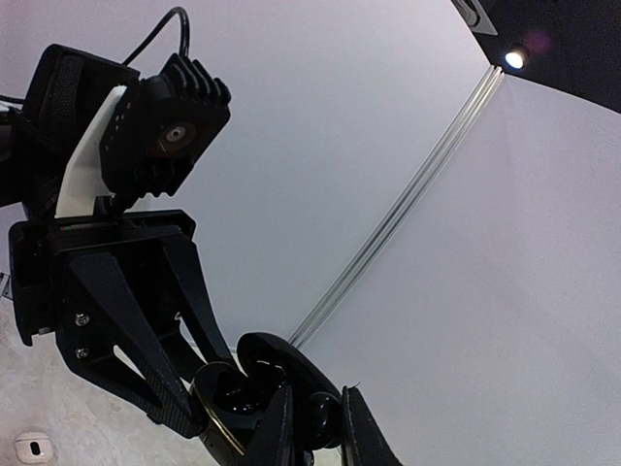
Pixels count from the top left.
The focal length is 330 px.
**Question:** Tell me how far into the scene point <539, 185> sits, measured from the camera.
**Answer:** Close to 54.9 cm.

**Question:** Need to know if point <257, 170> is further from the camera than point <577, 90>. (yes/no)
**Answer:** no

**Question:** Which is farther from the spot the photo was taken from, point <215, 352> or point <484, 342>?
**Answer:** The farther one is point <484, 342>.

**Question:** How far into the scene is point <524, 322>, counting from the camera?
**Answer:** Point <524, 322> sits about 49.7 cm away.

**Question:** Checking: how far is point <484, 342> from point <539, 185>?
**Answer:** Around 32.6 cm, point to point.

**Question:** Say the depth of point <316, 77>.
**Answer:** It's about 53.6 cm away.

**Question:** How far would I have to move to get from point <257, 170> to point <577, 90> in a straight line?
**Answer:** The distance is about 222.8 cm.

